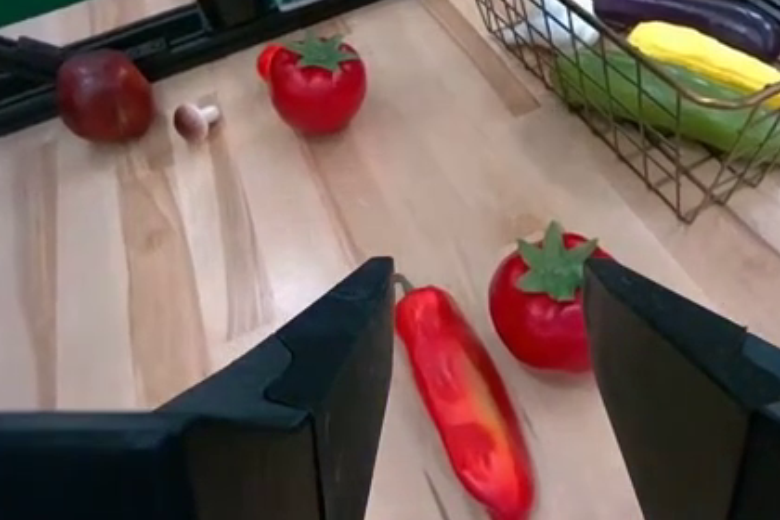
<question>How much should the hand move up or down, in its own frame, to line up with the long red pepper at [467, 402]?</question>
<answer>down 5.3 inches</answer>
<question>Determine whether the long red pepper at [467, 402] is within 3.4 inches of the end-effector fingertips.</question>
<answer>no</answer>
